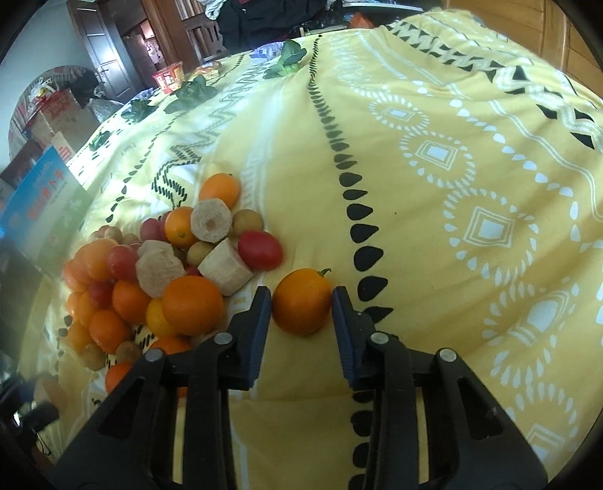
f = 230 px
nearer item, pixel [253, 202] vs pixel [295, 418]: pixel [295, 418]
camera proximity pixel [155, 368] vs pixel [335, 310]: pixel [155, 368]
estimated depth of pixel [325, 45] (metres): 0.611
